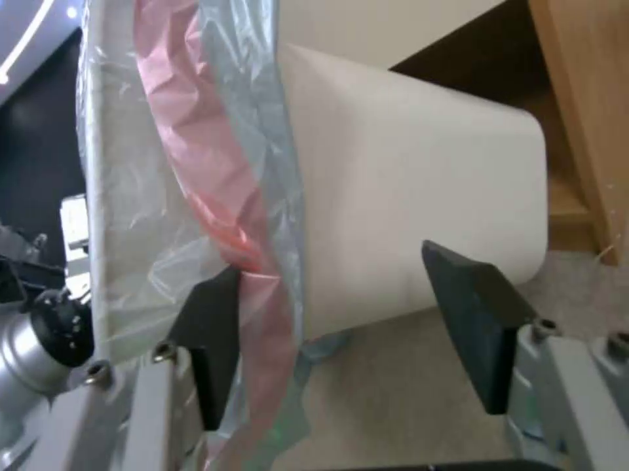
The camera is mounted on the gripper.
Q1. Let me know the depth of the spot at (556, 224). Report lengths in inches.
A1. 15.2 in, roughly.

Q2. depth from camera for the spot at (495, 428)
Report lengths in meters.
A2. It's about 0.372 m away.

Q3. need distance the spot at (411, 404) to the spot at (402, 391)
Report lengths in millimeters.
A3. It comes to 23 mm.

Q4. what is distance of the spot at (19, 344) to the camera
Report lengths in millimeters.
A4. Estimated at 302 mm.

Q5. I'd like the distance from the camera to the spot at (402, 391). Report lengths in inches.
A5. Roughly 18.7 in.

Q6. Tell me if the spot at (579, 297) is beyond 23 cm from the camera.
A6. Yes

